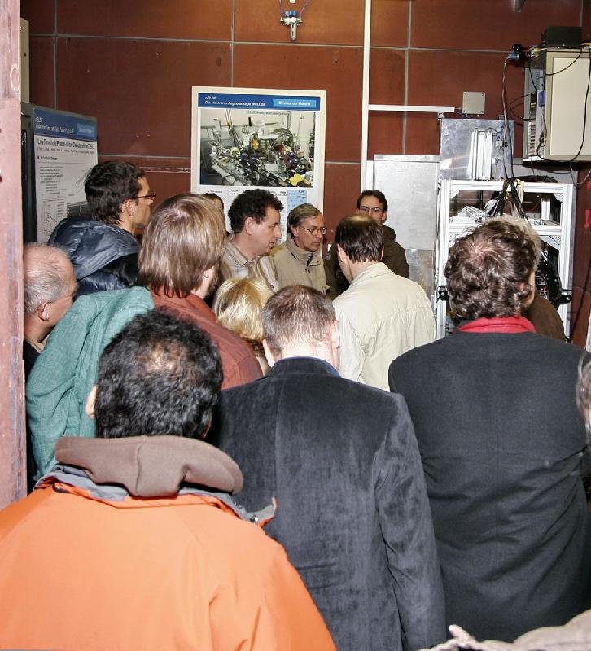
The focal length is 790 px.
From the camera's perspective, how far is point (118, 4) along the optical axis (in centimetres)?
652

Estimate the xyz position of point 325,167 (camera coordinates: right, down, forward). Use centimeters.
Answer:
(25, -135, 670)

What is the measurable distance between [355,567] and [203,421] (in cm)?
62

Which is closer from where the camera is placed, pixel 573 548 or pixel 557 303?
pixel 573 548

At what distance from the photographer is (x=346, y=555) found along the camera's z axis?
1.66 m

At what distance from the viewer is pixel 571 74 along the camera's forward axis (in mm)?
5520

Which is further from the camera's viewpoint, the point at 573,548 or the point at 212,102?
the point at 212,102

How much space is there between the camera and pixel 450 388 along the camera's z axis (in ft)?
6.06

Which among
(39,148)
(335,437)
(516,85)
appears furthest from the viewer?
(516,85)

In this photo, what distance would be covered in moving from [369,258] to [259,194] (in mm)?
1145

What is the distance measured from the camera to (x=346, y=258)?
317 centimetres

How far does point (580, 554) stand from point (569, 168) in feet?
16.9

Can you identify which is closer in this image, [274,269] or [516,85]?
[274,269]

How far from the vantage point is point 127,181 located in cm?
321

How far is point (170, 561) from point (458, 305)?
46.5 inches

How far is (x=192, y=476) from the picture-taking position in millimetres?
1070

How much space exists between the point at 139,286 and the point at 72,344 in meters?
0.26

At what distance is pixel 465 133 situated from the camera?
6.54 m

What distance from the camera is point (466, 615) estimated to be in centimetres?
186

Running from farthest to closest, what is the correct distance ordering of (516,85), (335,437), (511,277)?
(516,85) > (511,277) > (335,437)

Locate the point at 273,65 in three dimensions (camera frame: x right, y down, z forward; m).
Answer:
(-0.18, -2.17, 6.59)

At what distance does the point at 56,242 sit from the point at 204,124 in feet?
12.7

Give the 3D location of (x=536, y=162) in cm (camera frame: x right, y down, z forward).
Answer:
(196, -132, 640)
